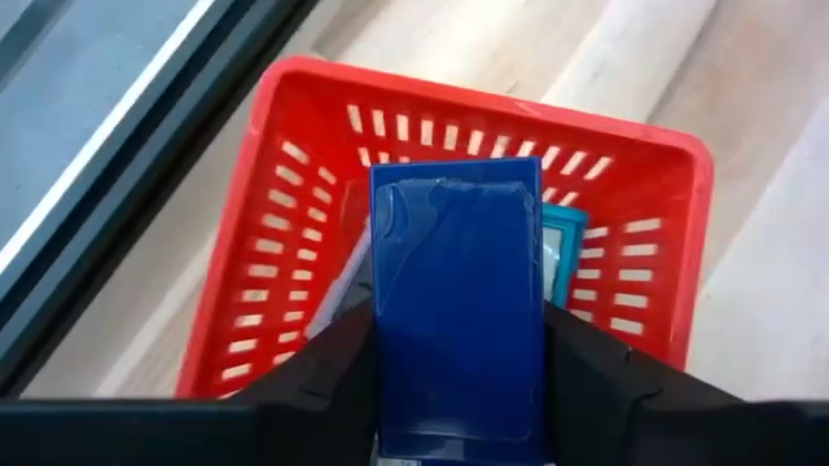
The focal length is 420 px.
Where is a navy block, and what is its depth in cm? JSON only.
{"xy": [456, 304], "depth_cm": 8.2}
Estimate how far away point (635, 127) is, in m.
0.102
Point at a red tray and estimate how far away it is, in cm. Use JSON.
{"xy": [280, 233], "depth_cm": 12.1}
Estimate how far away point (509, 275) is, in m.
0.080
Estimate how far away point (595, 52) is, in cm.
16.3
